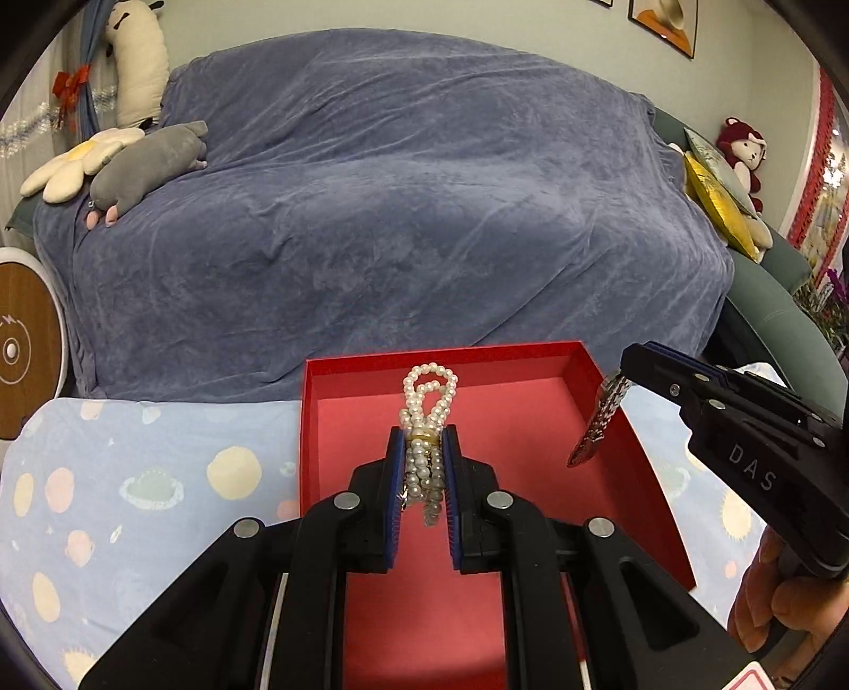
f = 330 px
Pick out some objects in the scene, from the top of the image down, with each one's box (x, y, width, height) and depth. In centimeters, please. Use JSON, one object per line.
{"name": "blue blanket", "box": [35, 29, 698, 373], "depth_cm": 61.1}
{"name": "red tray", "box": [300, 342, 395, 348], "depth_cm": 27.9}

